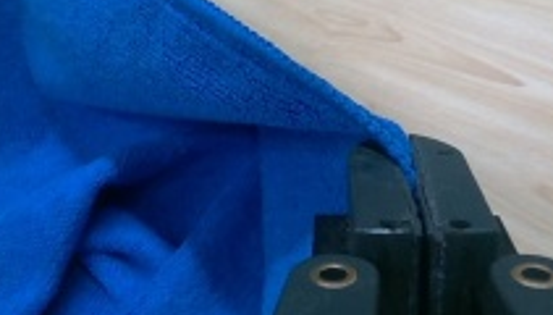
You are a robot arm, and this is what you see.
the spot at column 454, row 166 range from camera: 94 millimeters
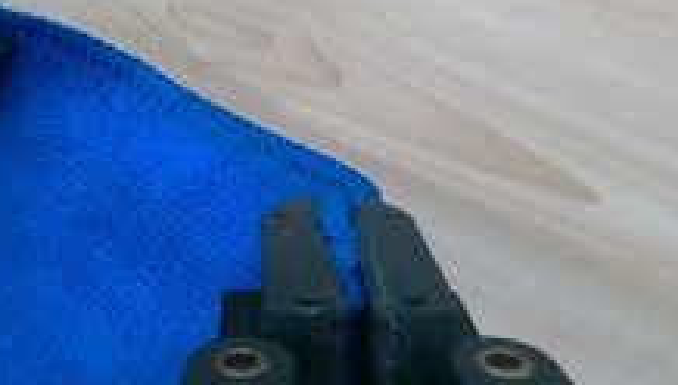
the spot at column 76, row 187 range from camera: 111 millimeters
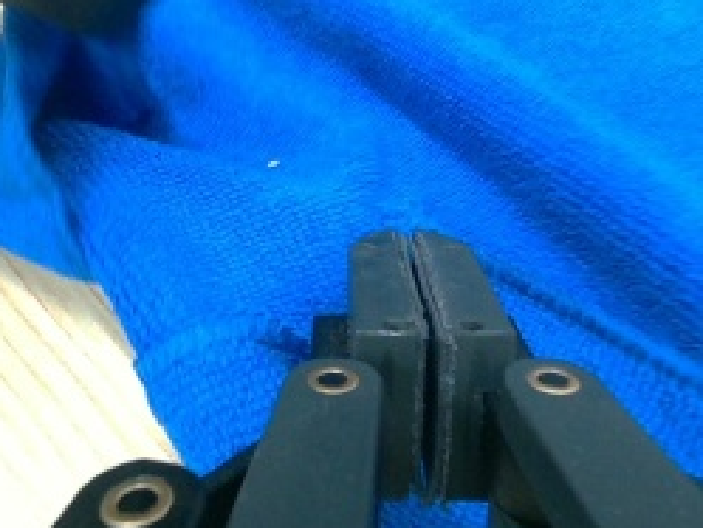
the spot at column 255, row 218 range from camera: 128 millimeters
